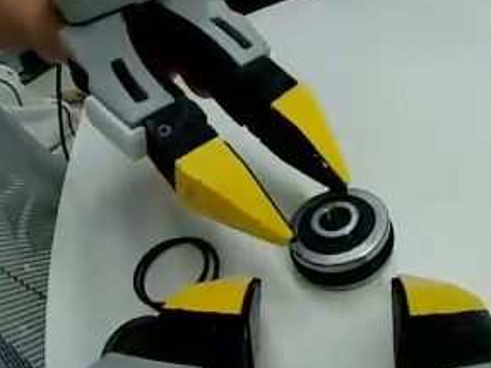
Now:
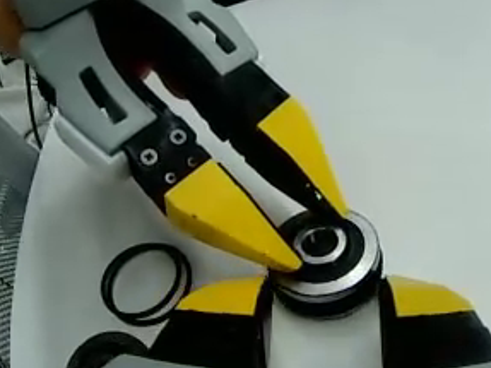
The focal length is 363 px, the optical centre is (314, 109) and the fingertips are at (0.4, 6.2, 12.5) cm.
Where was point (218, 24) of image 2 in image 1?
[236, 27]
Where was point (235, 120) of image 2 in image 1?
[252, 104]
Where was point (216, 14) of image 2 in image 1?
[234, 19]
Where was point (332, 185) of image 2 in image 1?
[338, 155]
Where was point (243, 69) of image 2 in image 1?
[258, 61]
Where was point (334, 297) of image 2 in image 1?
[347, 267]
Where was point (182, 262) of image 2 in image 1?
[210, 253]
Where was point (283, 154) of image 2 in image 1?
[293, 128]
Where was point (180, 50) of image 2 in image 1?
[205, 47]
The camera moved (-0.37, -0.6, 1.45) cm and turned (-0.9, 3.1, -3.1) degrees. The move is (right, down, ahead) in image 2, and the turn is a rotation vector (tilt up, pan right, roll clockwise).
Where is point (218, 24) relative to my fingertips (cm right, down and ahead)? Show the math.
In image 1: (236, 27)
Lens distortion: small
Corrected for the turn = (236, 27) rotated by (0.9, -3.1, 3.1) degrees = (220, 15)
Parallax in y = 15 - 24 = -9 px, too small to triangulate
Depth ≈ 15.0 cm
Right of the camera ≈ -4.1 cm
Down from the camera ≈ -3.6 cm
Offset = (right, down, depth) - fingertips = (-4.1, -3.6, 15.0) - (0.4, 6.2, 12.5) = (-4.5, -9.8, 2.5) cm
Between the fingers? no
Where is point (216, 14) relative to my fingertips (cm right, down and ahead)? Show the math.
In image 1: (234, 19)
Lens distortion: small
Corrected for the turn = (234, 19) rotated by (0.9, -3.1, 3.1) degrees = (218, 7)
Parallax in y = 7 - 14 = -7 px, too small to triangulate
Depth ≈ 15.2 cm
Right of the camera ≈ -4.3 cm
Down from the camera ≈ -4.2 cm
Offset = (right, down, depth) - fingertips = (-4.3, -4.2, 15.2) - (0.4, 6.2, 12.5) = (-4.7, -10.4, 2.7) cm
Between the fingers? no
